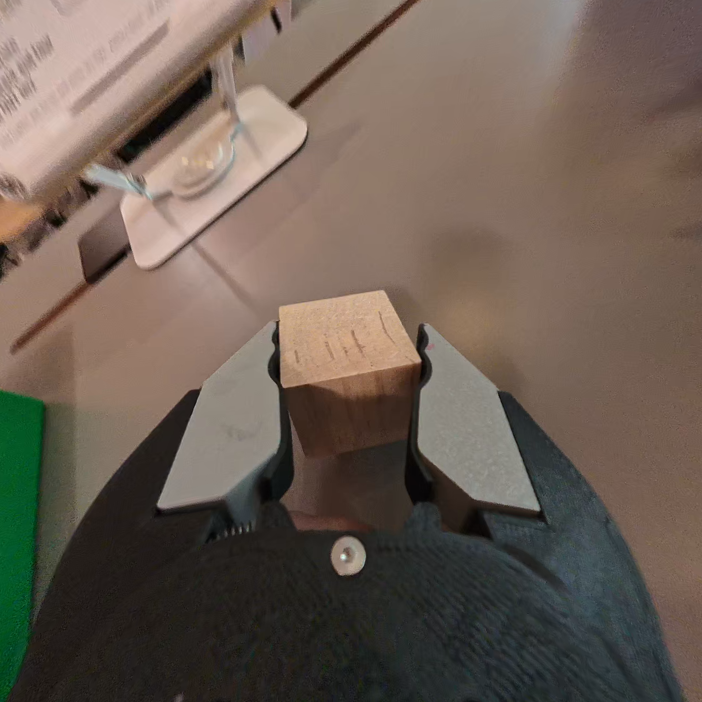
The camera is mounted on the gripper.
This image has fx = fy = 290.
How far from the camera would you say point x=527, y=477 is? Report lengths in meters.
0.066 m
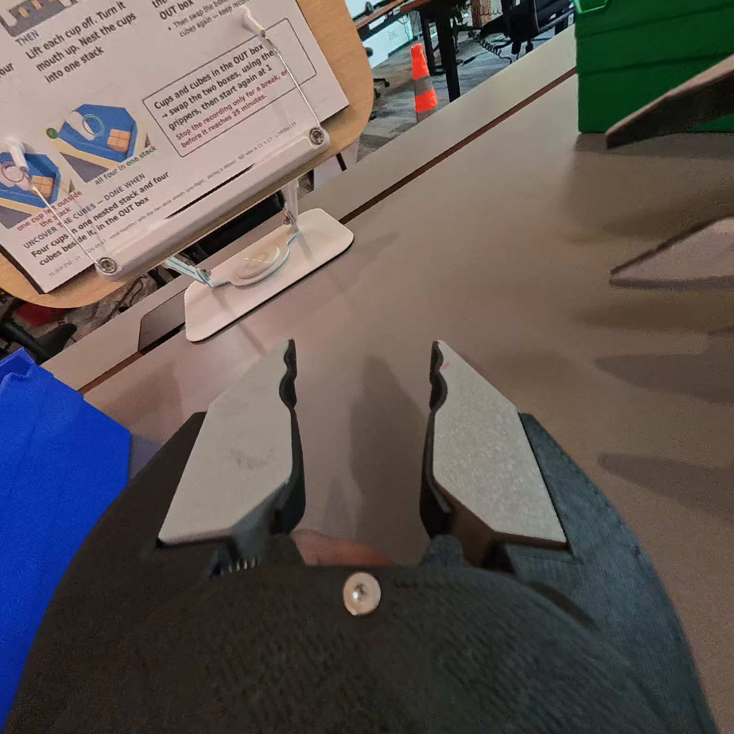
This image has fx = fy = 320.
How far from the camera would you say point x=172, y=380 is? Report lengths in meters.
0.327 m
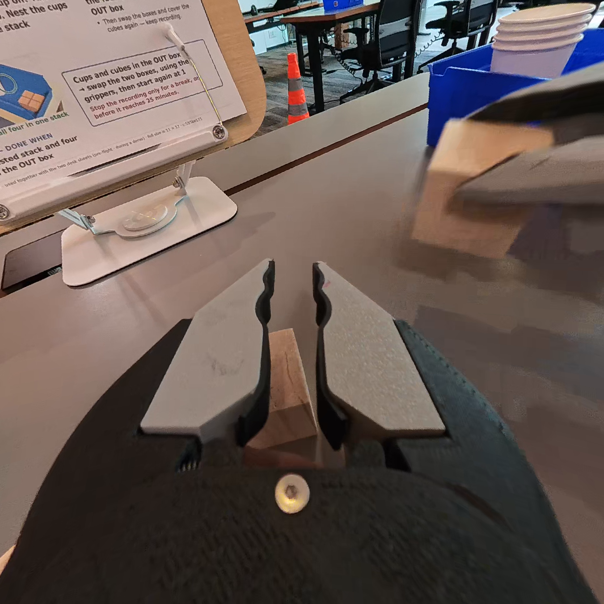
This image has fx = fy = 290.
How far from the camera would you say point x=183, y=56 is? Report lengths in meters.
0.257 m
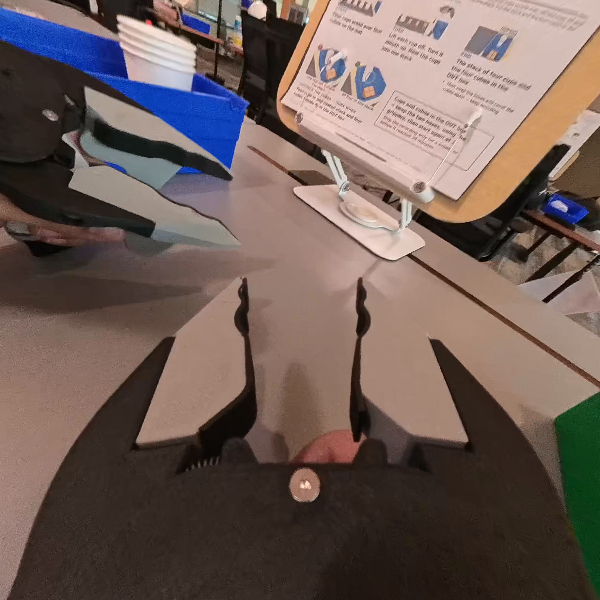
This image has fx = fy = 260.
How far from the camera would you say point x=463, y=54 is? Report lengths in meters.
0.280 m
